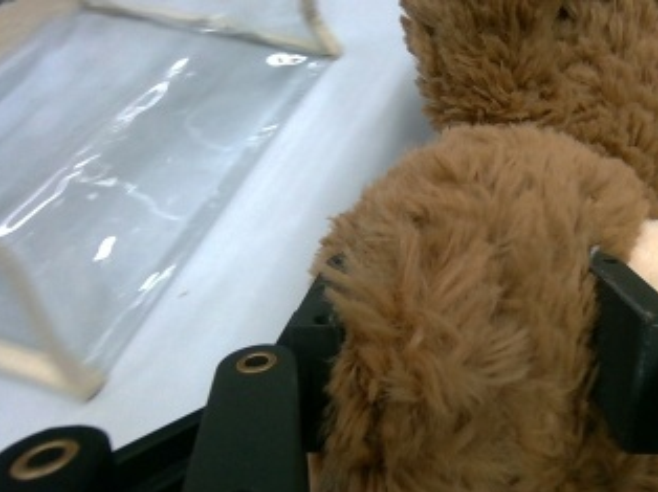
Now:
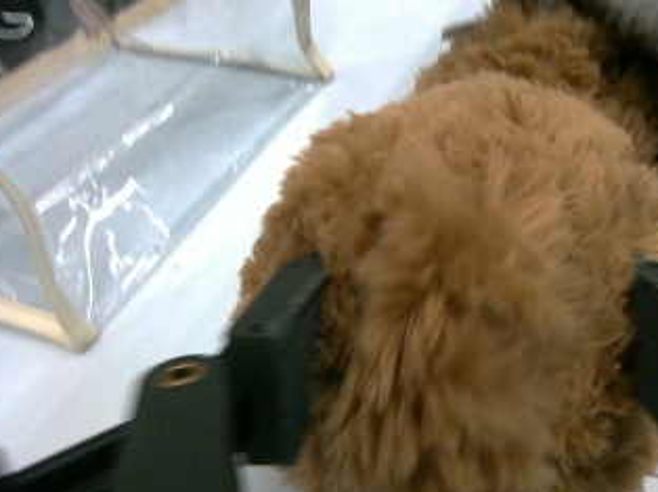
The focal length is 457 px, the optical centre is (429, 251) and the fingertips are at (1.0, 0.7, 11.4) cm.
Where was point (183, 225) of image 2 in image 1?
[187, 240]
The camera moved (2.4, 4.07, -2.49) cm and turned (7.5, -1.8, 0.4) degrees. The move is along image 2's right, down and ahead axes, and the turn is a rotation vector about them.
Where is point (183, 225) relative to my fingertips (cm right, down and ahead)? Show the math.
Same point in image 1: (187, 240)
Lens distortion: small
With the camera's turn undone = (187, 240) rotated by (-7.5, 1.8, -0.4) degrees = (204, 301)
Shift in y = 301 - 225 = 76 px
Pixels from centre = 301 - 251 = 50 px
Depth = (focal length × move down - pixels from centre × move ahead) / shift = (457 × 4.07 - 50 × (-2.49)) / 76 = (1859.99 - (-124.5)) / 76 = 1984.49 / 76 = 26.1 cm
Right of the camera ≈ -14.2 cm
Down from the camera ≈ -1.5 cm
From the fingertips = (right, down, depth) - fingertips = (-14.2, -1.5, 26.1) - (1.0, 0.7, 11.4) = (-15.2, -2.2, 14.7) cm
Between the fingers? no
